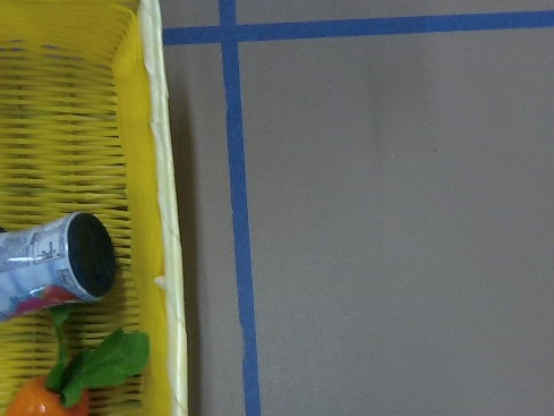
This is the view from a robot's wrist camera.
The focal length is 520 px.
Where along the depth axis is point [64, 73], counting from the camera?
0.303 m.

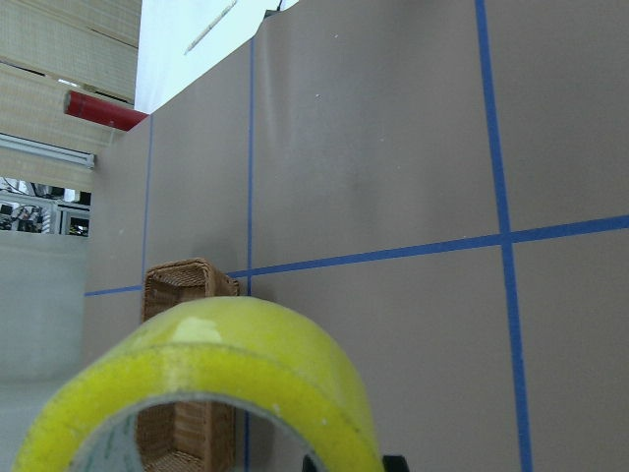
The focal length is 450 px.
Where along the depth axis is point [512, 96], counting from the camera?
0.418 m.

